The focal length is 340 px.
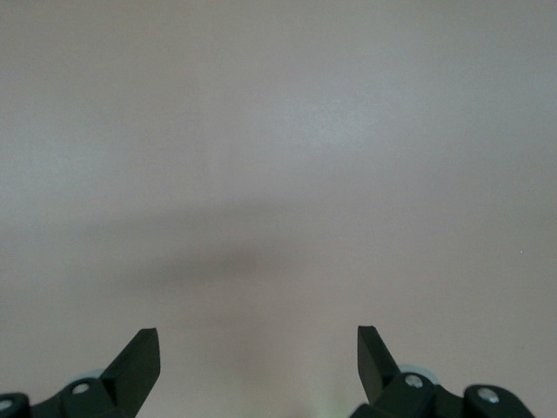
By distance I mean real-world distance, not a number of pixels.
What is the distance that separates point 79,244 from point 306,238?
1.445 ft

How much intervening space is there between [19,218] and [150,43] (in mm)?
417

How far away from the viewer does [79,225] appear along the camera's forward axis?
644 mm

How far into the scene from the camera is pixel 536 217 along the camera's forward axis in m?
0.628

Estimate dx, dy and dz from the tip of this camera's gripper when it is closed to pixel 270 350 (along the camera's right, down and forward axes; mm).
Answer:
(-10, 224, 517)

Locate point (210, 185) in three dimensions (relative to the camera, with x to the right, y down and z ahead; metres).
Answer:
(-0.131, -0.046, 0.628)

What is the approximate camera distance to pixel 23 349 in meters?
0.687

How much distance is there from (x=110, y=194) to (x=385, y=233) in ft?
1.731

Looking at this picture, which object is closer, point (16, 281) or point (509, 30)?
point (509, 30)

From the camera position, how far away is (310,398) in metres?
0.698

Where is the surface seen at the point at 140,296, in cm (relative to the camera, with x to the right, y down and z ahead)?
(-27.8, 17.1, 66.5)

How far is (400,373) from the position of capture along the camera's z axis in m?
0.114

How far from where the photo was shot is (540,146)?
60.7 centimetres

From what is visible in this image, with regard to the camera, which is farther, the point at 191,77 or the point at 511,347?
the point at 511,347

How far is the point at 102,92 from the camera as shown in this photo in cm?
60.4

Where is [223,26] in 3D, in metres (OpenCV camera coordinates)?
(-0.100, -0.320, 0.583)

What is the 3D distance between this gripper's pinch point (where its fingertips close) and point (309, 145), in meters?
0.488

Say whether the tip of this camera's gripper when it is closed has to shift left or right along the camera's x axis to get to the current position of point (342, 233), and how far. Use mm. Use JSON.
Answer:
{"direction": "right", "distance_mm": 128}

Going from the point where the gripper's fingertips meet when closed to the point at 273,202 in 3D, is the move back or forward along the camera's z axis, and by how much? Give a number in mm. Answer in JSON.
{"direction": "forward", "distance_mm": 468}

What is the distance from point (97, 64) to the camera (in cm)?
59.6

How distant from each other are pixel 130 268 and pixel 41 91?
1.191 feet

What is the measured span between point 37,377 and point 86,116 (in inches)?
21.62

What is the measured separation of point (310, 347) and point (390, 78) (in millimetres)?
533

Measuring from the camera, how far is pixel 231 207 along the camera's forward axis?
635 mm

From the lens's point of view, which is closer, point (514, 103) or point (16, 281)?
point (514, 103)
